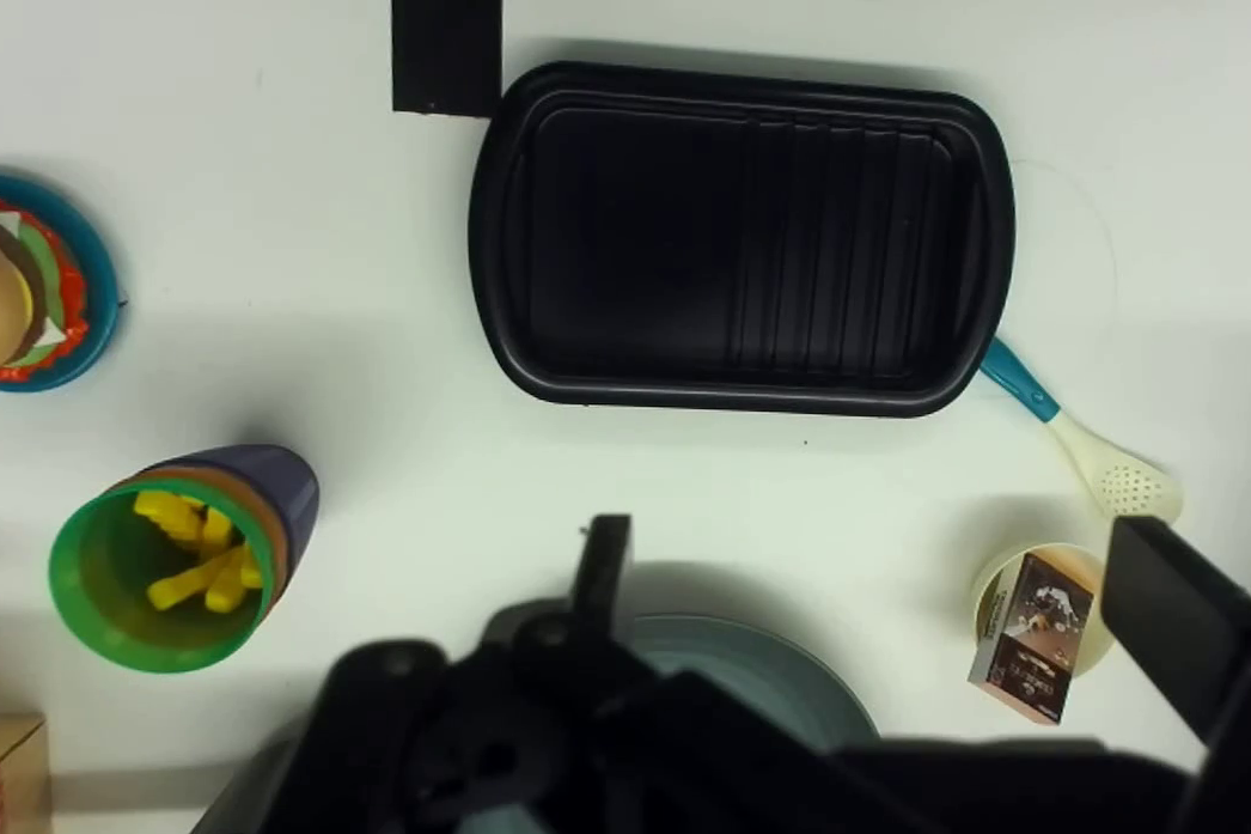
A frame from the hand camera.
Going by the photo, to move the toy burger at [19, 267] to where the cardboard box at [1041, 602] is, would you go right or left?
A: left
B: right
B
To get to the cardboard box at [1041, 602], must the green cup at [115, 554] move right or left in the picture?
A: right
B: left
A
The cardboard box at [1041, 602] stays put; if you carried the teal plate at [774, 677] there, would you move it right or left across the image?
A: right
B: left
A
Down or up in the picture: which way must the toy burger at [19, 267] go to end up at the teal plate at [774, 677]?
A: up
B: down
B
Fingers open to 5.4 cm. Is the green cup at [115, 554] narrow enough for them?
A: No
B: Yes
A
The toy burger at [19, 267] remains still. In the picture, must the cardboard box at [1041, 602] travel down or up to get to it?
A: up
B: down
A
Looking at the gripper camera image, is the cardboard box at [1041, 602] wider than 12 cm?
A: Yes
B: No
B
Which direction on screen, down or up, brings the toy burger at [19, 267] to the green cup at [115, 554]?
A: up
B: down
B
